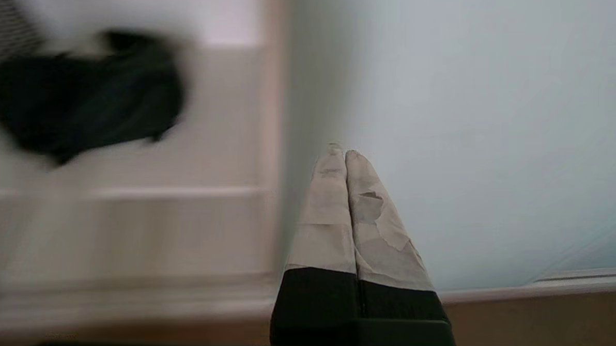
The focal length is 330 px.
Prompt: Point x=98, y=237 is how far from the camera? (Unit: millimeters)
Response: roughly 1030 mm

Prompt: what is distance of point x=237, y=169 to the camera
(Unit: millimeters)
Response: roughly 670 mm

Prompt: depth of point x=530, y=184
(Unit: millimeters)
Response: roughly 799 mm

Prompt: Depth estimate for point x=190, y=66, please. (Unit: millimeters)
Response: roughly 871 mm

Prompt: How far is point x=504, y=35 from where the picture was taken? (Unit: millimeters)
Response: roughly 549 mm

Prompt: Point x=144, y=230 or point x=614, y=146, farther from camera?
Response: point x=144, y=230

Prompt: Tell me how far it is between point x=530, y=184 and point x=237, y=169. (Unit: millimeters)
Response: roughly 700 mm

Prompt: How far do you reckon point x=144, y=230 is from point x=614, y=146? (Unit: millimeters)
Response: roughly 1259 mm

